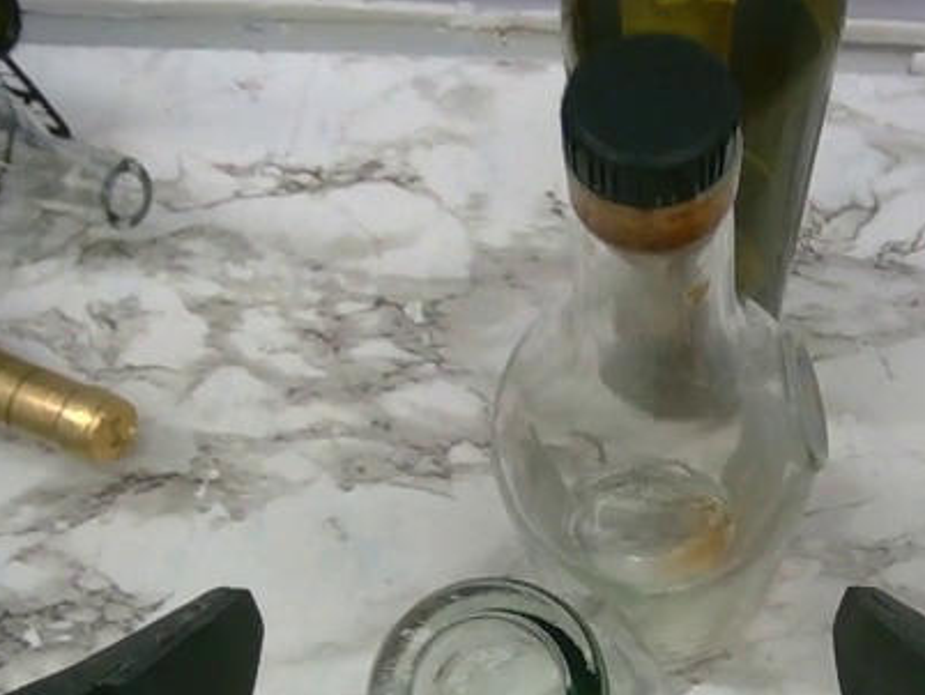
If you listed the objects in the order a Hebrew reader scans a line, which comes last, the gold cap seen at column 14, row 394 or the dark cap seen at column 650, row 107?
A: the gold cap
B: the dark cap
Answer: A
Which side of the image centre is crowded by the dark cap seen at column 650, row 107, left or right?
A: right
B: left
Answer: A
If a gradient fades the image to black at its bottom edge, which of the dark cap seen at column 650, row 107 or the gold cap seen at column 14, row 394 would be dimmed more?
A: the gold cap
B: the dark cap
Answer: A
A time-of-flight sensor at the camera times light round trips. Which gives the longer round trip: the gold cap seen at column 14, row 394 or the dark cap seen at column 650, row 107?
A: the gold cap
B: the dark cap
Answer: A
Cutting a taut straight cable from the camera to each object, which object, the gold cap seen at column 14, row 394 or the dark cap seen at column 650, row 107, gets the longer cable?
A: the gold cap
B: the dark cap
Answer: A
